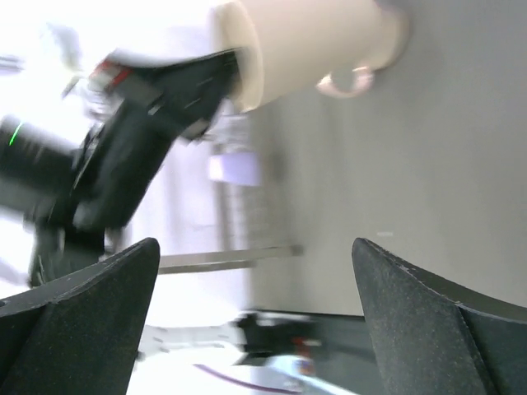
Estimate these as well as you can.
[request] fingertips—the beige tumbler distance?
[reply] 20.5 cm
